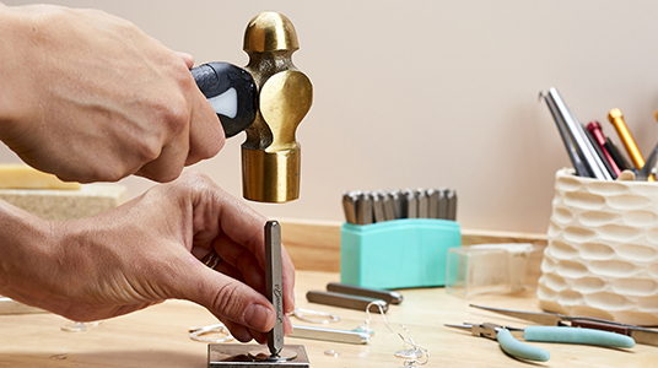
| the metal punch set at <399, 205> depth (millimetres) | 620 |
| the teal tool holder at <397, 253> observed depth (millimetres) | 611 |
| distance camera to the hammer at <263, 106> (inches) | 16.6 |
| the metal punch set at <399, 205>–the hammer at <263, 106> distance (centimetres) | 21.6 |
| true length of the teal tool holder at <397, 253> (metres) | 0.075 |
